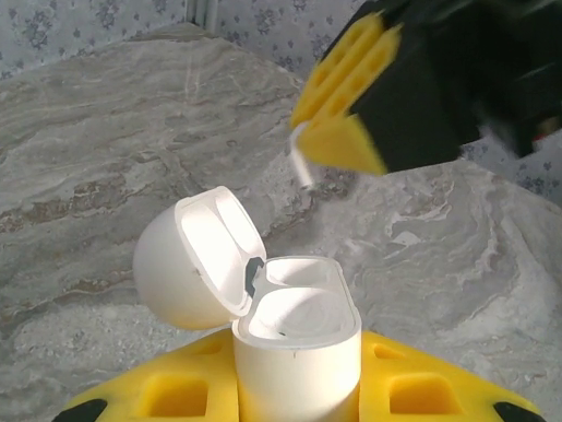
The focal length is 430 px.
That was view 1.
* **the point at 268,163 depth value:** 514 millimetres
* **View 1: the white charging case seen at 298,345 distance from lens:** 60 millimetres
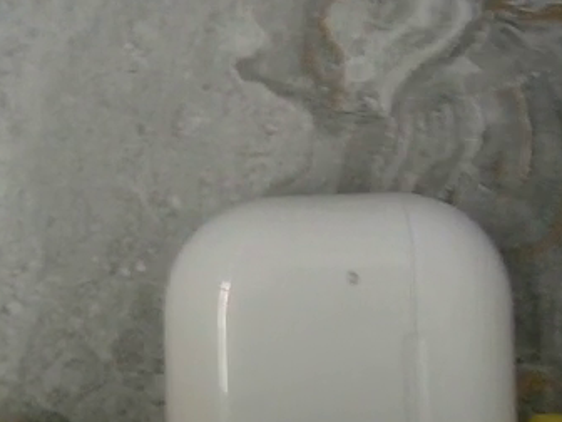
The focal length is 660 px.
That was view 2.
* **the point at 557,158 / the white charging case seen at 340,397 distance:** 52 millimetres
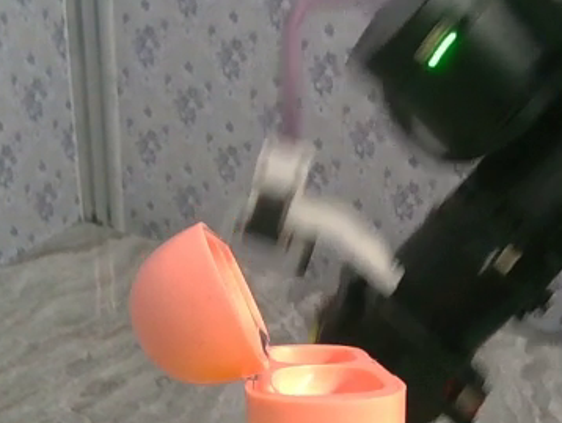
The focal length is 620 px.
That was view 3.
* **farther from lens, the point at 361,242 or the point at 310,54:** the point at 310,54
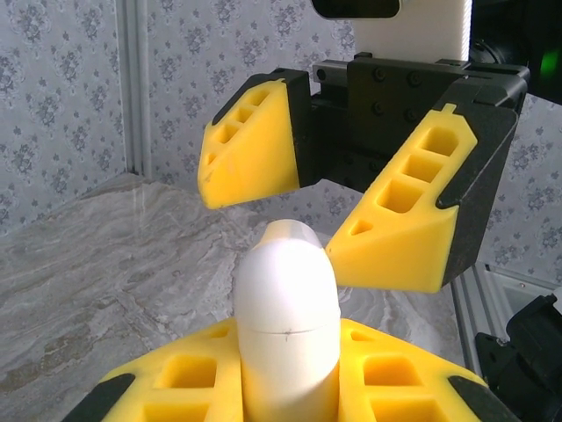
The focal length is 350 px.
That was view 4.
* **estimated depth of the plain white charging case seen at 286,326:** 62 millimetres
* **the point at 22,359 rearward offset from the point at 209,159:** 234 millimetres
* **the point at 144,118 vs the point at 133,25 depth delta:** 101 millimetres
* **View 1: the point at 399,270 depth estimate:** 439 millimetres
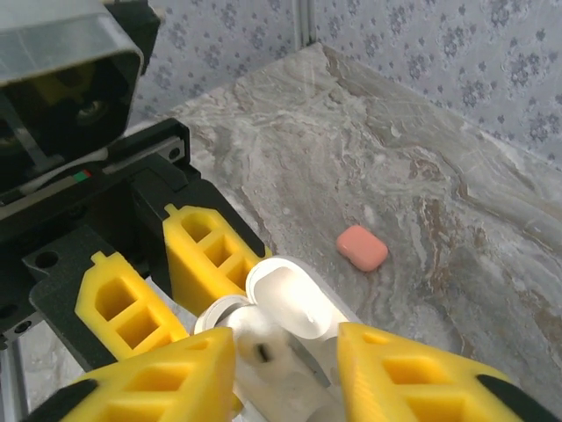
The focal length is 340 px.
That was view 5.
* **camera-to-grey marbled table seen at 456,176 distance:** 491 millimetres
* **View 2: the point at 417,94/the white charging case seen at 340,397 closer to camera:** the white charging case seen at 340,397
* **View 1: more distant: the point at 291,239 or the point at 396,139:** the point at 291,239
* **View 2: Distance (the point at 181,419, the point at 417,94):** 58 millimetres
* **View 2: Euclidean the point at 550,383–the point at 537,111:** 41 millimetres
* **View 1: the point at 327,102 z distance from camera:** 171 millimetres
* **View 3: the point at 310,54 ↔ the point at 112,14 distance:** 259 millimetres
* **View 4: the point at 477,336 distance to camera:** 508 millimetres
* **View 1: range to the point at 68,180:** 420 millimetres
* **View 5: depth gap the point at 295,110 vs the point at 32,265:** 534 millimetres
